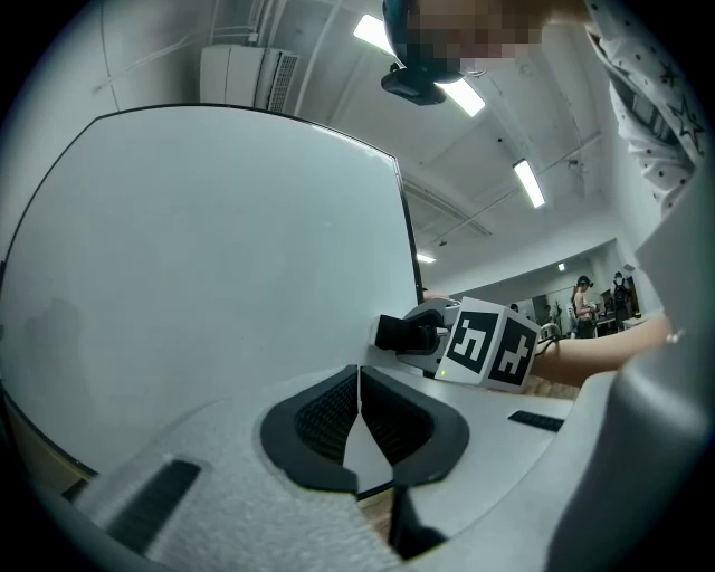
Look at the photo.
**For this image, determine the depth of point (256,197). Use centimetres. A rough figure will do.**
26 cm

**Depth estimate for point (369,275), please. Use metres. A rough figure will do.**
0.32 m

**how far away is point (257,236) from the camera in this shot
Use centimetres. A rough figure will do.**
24 cm

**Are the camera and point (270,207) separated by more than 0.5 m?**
no

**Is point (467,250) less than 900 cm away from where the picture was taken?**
yes

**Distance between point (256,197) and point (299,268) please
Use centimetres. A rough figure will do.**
16 cm

